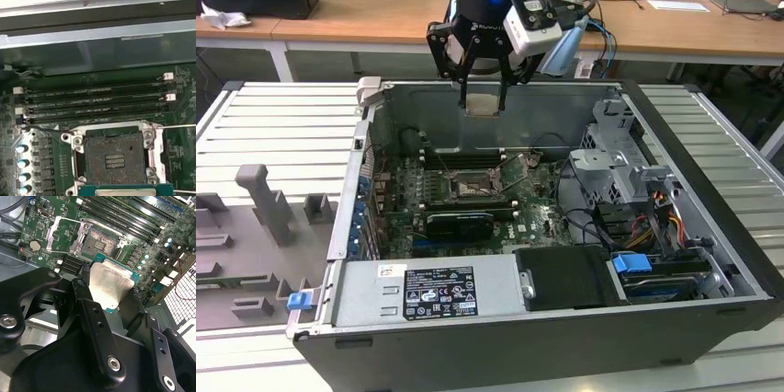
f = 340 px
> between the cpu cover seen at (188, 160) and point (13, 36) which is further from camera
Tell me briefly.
The cpu cover seen at (188, 160), it's more distant.
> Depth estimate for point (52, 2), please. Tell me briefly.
Close to 0.38m.
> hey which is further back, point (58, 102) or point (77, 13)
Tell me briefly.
That would be point (58, 102).
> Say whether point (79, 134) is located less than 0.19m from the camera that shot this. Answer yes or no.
no
